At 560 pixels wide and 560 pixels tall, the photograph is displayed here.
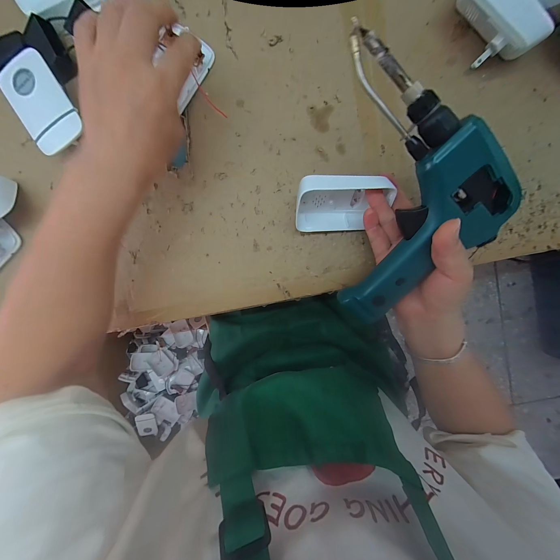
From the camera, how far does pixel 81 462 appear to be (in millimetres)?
155

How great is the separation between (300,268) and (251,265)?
5.9 cm

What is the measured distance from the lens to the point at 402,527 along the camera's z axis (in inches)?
6.86

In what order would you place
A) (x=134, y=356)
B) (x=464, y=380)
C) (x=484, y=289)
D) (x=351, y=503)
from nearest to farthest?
(x=351, y=503) < (x=464, y=380) < (x=134, y=356) < (x=484, y=289)

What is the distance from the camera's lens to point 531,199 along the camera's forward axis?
0.281 meters

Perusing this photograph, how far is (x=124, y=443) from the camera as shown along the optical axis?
0.609 ft

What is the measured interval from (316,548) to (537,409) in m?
1.299

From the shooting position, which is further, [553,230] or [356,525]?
[553,230]

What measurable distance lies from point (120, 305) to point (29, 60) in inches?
10.42

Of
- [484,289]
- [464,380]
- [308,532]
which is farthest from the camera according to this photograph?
[484,289]

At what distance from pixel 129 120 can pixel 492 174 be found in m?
0.281

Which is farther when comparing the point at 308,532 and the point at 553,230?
the point at 553,230

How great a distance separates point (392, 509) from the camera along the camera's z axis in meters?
0.189

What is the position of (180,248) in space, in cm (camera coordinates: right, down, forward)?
(-11.8, -3.8, 28.3)

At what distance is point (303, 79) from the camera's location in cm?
26.8

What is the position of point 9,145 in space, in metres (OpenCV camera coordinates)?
(-0.310, -0.155, 0.272)

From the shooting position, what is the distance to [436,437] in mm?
284

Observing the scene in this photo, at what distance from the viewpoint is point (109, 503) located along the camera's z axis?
0.492 feet

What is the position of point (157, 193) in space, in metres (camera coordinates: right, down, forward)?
(-0.143, -0.100, 0.277)

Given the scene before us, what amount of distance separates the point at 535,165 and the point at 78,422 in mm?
517

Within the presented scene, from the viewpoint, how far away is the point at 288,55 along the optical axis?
26.5 centimetres

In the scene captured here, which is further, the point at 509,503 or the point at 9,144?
the point at 9,144

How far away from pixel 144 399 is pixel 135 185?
85.7 centimetres
